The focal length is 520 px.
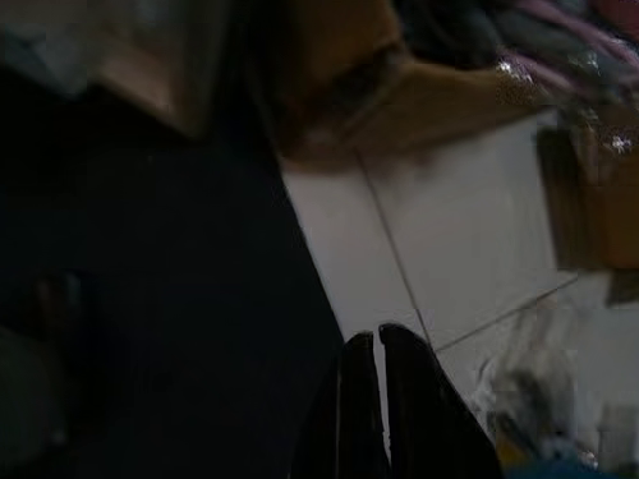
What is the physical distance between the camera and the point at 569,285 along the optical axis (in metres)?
0.759

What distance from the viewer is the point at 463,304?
71.9cm

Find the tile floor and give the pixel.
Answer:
(460, 235)

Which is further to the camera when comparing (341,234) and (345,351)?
(341,234)

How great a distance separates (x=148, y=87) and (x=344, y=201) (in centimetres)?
29.5

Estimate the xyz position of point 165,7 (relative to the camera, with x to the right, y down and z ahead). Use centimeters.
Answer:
(-10.3, -15.5, 34.6)

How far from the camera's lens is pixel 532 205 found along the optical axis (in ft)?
2.522

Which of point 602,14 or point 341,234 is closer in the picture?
point 602,14

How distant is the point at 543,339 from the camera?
728mm

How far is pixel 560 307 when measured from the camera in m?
0.747

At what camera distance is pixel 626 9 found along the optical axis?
0.330 meters

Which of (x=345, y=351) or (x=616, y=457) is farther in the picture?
(x=616, y=457)

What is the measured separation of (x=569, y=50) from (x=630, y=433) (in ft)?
1.987

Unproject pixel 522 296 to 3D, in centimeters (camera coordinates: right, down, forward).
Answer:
(29.2, 8.3, 73.6)

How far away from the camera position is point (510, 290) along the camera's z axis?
2.409ft

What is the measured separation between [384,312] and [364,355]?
621 mm

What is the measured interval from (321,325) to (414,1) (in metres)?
0.428

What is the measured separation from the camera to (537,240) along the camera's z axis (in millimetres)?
761
